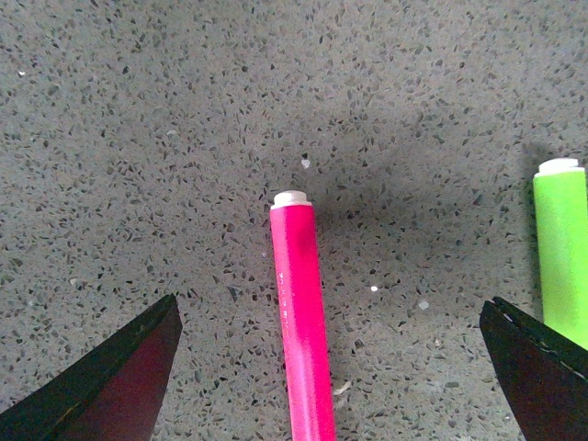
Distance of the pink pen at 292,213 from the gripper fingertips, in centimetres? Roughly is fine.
Around 4 cm.
